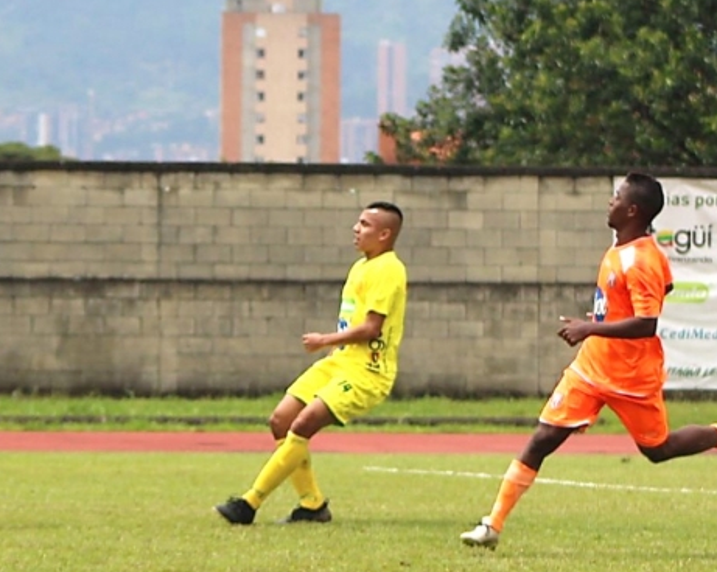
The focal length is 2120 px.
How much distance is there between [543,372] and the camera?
93.1 ft

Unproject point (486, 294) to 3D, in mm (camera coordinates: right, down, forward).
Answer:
(1703, 115, 28281)

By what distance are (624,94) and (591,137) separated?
142cm

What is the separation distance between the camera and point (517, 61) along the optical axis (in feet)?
158

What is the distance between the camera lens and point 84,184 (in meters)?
28.1

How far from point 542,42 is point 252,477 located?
29855 mm

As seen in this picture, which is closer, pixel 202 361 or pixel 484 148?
pixel 202 361

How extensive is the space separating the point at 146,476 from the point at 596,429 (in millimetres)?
10260

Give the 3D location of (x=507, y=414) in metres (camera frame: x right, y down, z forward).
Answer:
(1.88, 1.61, 26.62)

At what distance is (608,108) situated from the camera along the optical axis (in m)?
43.3

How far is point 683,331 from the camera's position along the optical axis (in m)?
27.7

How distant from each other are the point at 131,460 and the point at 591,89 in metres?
26.9

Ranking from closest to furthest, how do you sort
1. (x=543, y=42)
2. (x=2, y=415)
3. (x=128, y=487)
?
(x=128, y=487) → (x=2, y=415) → (x=543, y=42)

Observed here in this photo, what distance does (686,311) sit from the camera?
27.7 m

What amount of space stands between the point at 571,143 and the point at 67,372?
19.3 meters

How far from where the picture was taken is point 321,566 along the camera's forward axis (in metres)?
9.46

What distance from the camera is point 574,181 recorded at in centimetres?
2826

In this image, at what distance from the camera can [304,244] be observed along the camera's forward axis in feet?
92.4

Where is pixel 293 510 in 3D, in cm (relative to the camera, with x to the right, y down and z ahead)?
(-38, 132, 1242)

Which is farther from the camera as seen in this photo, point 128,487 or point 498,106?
point 498,106

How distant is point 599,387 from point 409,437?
1376cm

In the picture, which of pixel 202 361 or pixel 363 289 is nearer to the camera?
pixel 363 289

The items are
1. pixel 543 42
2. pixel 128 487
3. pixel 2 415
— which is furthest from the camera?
pixel 543 42
